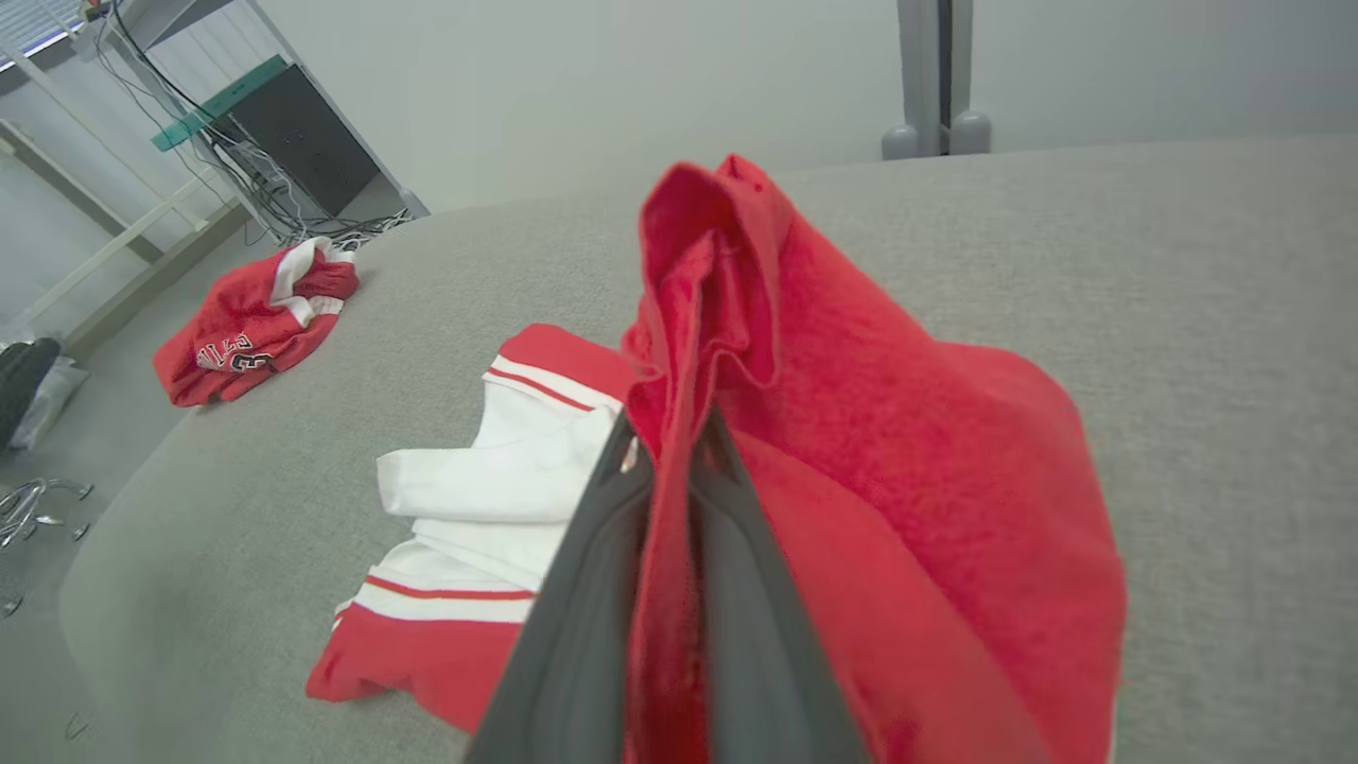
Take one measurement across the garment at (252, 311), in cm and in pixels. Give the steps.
Actual span ≈ 9.2 cm
Edges: (230, 272), (286, 369)
Span in the image = √((286 - 230)² + (369 - 272)²) = 112 px
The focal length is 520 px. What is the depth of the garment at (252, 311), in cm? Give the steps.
Depth = focal length × actual span / span in the image = 520 × 9.2 / 112 = 42.7 cm
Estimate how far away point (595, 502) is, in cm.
7.9
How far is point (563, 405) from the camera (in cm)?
25.4
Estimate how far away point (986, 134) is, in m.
0.539
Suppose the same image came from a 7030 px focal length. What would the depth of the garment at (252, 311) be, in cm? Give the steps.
Depth = focal length × actual span / span in the image = 7030 × 9.2 / 112 = 577.5 cm
